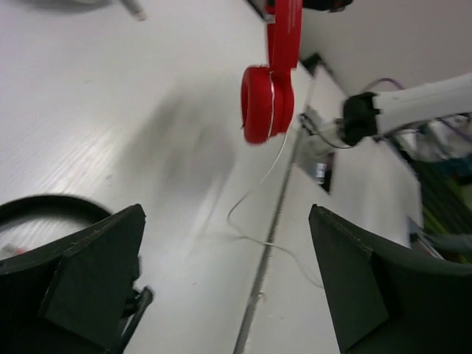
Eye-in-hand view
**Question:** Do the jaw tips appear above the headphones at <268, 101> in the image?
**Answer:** no

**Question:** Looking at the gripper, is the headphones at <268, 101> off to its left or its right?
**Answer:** right

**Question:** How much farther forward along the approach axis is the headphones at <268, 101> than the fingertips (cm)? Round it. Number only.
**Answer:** 16

